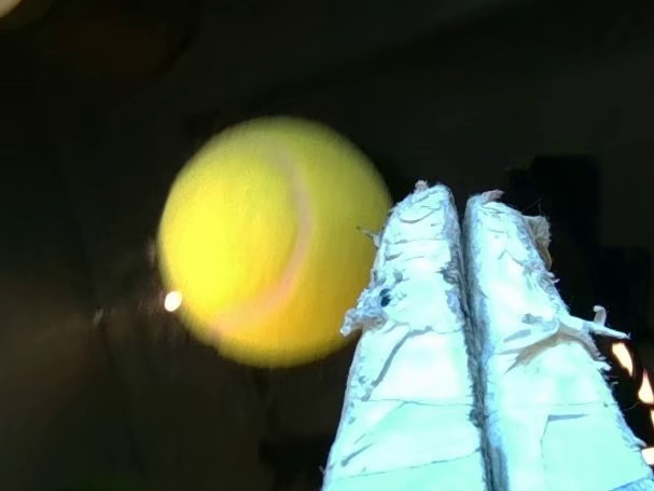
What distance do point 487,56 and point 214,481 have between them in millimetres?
183

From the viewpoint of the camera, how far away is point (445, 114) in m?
0.232

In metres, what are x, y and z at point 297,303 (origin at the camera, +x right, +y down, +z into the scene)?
(-0.008, 0.016, 0.189)

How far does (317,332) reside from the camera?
19.4 cm

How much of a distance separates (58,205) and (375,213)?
151 millimetres

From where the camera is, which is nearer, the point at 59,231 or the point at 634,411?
the point at 634,411

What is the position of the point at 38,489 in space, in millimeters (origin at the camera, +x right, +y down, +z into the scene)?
(-117, 99, 291)

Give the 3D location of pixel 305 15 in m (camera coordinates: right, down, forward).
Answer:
(-0.007, -0.081, 0.249)

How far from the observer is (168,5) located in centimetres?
26.7

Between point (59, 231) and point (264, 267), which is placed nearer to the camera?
point (264, 267)

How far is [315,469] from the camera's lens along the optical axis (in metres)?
0.249

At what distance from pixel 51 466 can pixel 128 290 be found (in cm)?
8.1

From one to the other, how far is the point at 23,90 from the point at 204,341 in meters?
0.125

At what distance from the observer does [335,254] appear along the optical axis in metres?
0.185

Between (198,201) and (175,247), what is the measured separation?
15mm

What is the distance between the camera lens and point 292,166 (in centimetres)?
18.8

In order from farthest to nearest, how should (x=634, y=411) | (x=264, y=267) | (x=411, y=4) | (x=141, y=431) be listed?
(x=141, y=431) > (x=411, y=4) > (x=634, y=411) > (x=264, y=267)

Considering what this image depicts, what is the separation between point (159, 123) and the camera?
26.9 centimetres

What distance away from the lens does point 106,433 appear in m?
0.280

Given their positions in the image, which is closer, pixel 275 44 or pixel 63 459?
pixel 275 44

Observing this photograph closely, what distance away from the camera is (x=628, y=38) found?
211 mm

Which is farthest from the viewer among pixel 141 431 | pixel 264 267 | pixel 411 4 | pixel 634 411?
pixel 141 431

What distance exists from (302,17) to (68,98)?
0.100 meters
